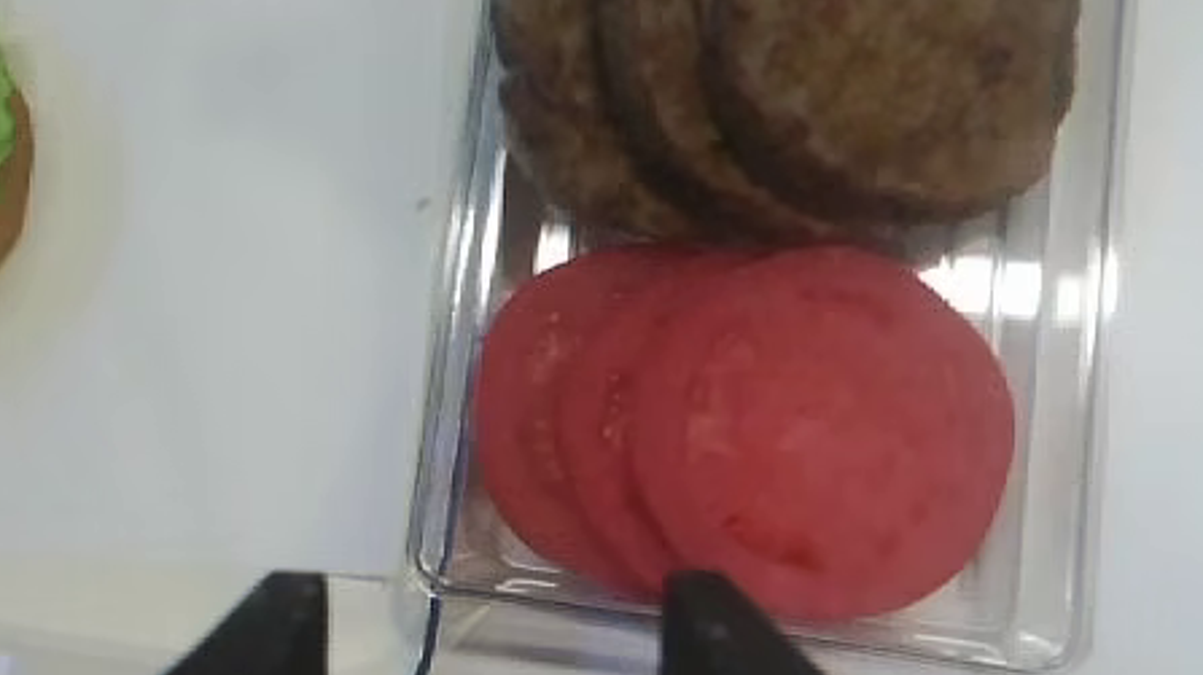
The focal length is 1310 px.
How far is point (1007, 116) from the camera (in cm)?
28.2
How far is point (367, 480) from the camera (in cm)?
33.1
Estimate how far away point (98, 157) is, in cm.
36.6
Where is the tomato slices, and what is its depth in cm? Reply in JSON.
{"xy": [746, 428], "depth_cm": 28.0}
